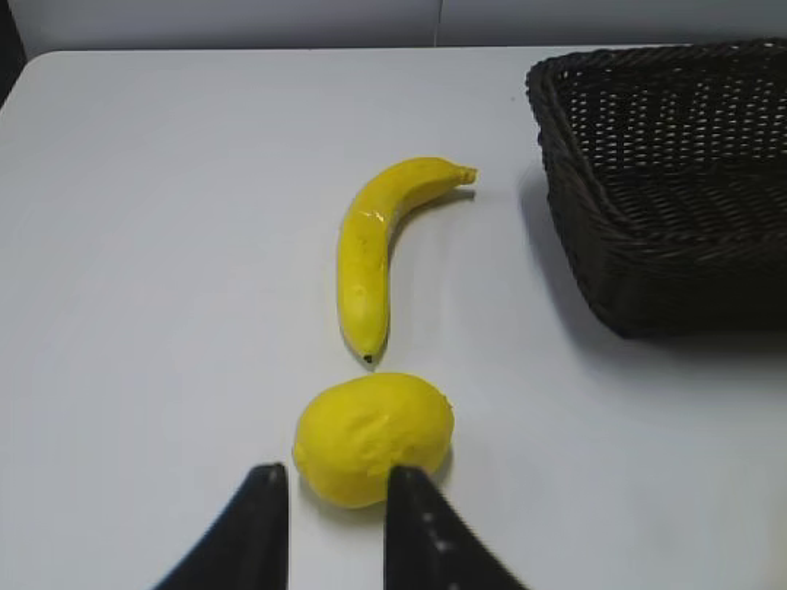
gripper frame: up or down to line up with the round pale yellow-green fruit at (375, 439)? down
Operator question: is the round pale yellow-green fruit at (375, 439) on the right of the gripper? Yes
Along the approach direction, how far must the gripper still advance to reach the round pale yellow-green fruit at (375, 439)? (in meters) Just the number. 0.207
